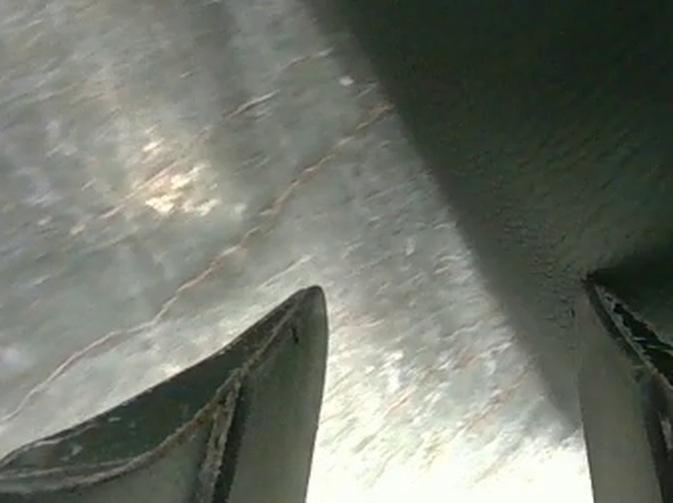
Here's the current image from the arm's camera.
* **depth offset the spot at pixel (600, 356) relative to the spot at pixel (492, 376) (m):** -0.10
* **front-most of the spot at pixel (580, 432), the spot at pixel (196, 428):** spot at pixel (196, 428)
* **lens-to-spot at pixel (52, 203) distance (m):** 0.16
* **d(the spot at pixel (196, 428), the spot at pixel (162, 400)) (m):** 0.01
